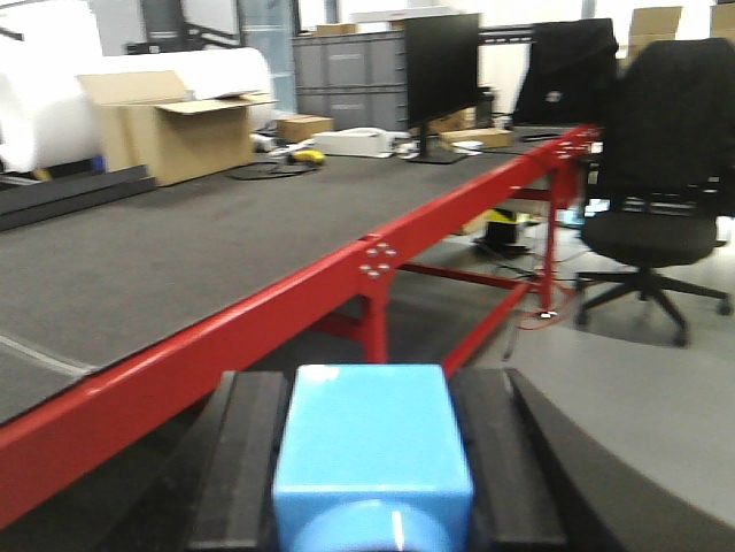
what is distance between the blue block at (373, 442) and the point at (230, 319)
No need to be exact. Somewhere around 0.8 m.
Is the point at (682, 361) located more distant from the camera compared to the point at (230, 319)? yes
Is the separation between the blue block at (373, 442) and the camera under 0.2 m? yes
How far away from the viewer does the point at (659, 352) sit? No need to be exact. Around 2.0 m.
